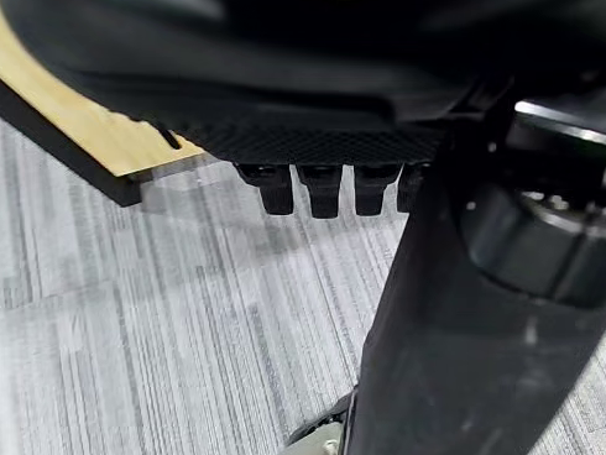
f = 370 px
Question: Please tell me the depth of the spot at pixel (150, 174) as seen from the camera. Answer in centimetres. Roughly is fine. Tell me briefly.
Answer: The distance between the lens and the spot at pixel (150, 174) is 75 cm.

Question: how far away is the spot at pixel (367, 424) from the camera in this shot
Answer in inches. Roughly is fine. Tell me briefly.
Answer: The spot at pixel (367, 424) has a depth from the camera of 3 in.

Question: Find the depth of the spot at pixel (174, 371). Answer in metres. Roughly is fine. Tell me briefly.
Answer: Relative to the camera, the spot at pixel (174, 371) sits at a depth of 0.61 m.

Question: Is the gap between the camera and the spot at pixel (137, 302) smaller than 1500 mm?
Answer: Yes

